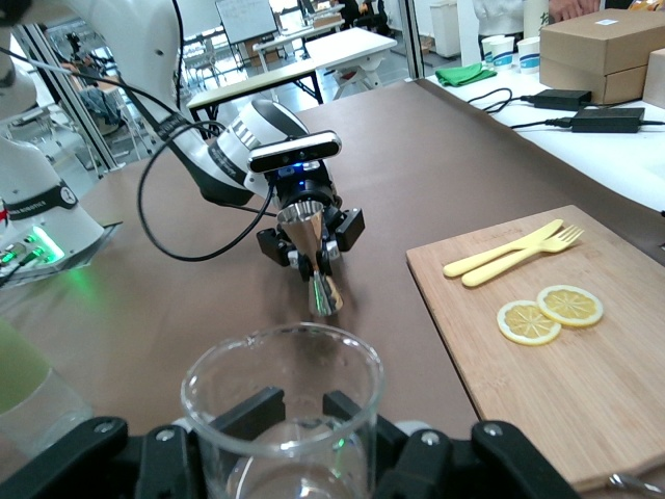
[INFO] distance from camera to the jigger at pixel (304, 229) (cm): 38
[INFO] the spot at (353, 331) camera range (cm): 48
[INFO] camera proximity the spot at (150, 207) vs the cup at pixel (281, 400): cup at pixel (281, 400)
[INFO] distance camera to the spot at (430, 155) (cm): 84
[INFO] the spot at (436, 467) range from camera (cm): 10
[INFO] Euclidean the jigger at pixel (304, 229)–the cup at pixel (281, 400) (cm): 25
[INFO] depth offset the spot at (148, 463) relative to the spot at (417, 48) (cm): -129
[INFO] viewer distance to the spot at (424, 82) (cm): 134
